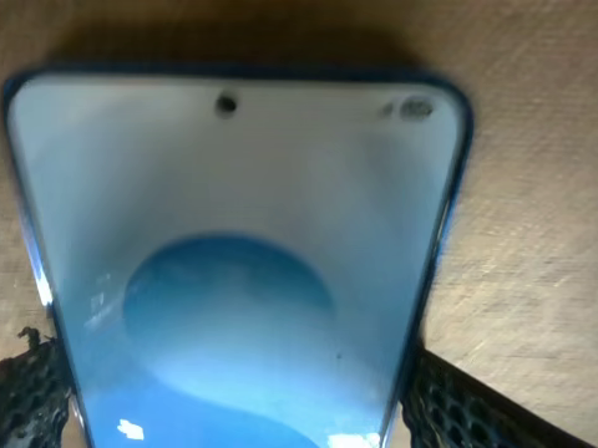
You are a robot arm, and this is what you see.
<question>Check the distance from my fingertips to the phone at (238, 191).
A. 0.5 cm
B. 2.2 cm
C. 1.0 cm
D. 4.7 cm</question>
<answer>D</answer>
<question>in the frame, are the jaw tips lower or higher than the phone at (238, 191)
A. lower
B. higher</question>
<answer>A</answer>
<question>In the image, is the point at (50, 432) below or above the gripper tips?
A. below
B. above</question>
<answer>A</answer>
